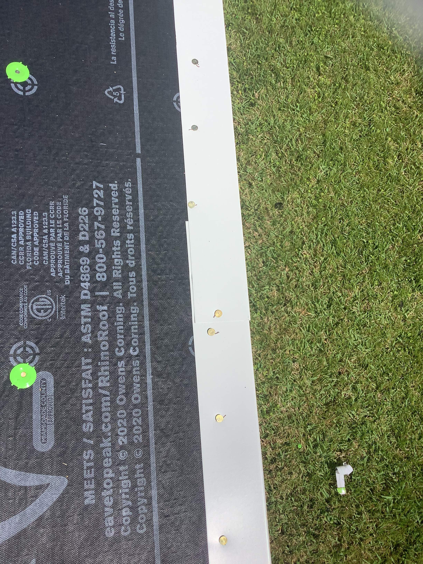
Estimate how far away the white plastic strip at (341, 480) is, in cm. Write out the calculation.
Opposite edges: (347, 463), (338, 492)
True size ≈ 18.7 cm
Size in pixels = sqrt((347 - 338)^2 + (492 - 463)^2) = 30 px
Focal length ≈ 500 px
Distance = focal length * true size / size in pixels = 500 * 18.7 / 30 = 311.7 cm
